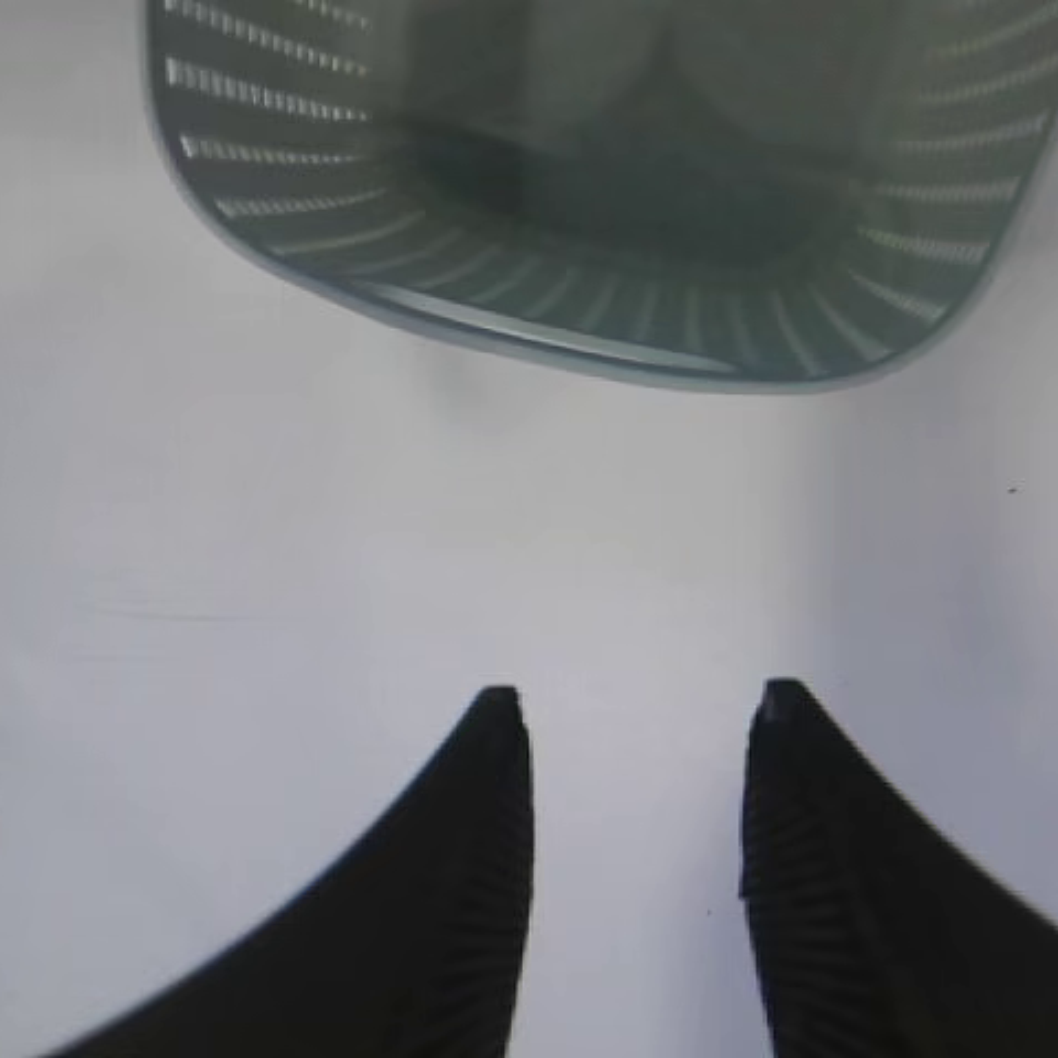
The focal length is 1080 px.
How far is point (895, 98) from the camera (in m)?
0.258
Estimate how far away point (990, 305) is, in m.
0.268
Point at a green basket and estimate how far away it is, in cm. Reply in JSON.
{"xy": [697, 192], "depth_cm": 26.6}
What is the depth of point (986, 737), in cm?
28.9
